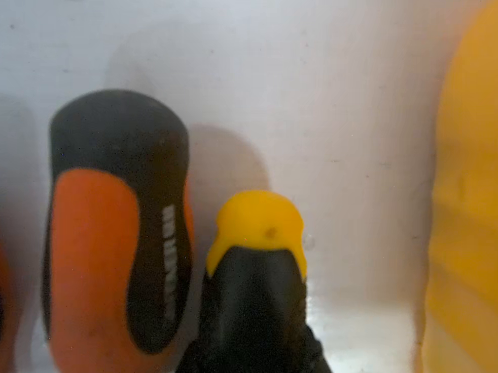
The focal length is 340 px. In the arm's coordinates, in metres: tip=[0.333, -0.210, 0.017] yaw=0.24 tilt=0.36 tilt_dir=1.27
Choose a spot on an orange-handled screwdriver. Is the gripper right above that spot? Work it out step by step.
Orange-handled screwdriver: pixel (120, 221)
Going straight down, the gripper lands at: (249, 352)
Gap right in the picture ~ -0.027 m
Gap up in the picture ~ 0.046 m
Picture right, in the arm's axes = (cos(yaw), sin(yaw)) = (cos(0.24), sin(0.24)) = (0.971, 0.238)
Picture up, in the arm's axes = (-sin(yaw), cos(yaw)) = (-0.238, 0.971)
Move = gap right * picture right + gap up * picture up = -0.027 * (0.971, 0.238) + 0.046 * (-0.238, 0.971) = (-0.037, 0.038) m
Target = tip + move = (0.333, -0.210) + (-0.037, 0.038) = (0.296, -0.172) m
Distance to move = sqrt((-0.037)**2 + 0.038**2) = 0.053 m
Lined up (within 0.02 m)? 0.053 >= 0.02, so no
